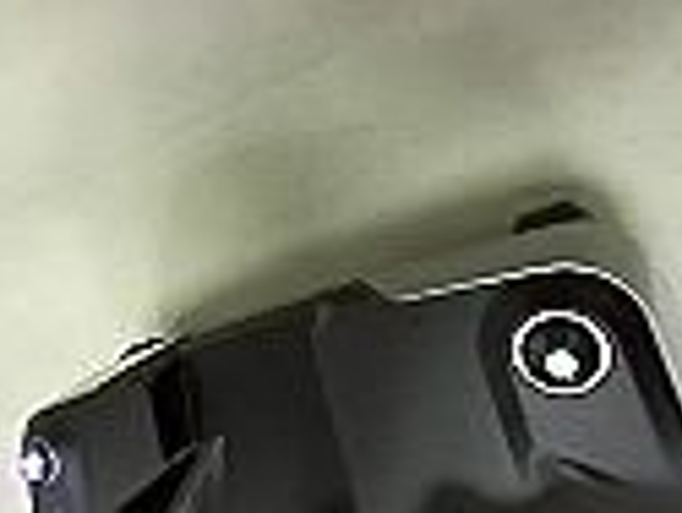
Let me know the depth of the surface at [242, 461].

Depth: 18.5 in.

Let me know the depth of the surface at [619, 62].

Depth: 21.2 in.

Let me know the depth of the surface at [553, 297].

Depth: 12.5 in.

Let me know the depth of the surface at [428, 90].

Depth: 24.2 in.

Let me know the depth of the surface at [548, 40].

Depth: 22.1 in.

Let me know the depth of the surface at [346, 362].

Depth: 15.1 in.

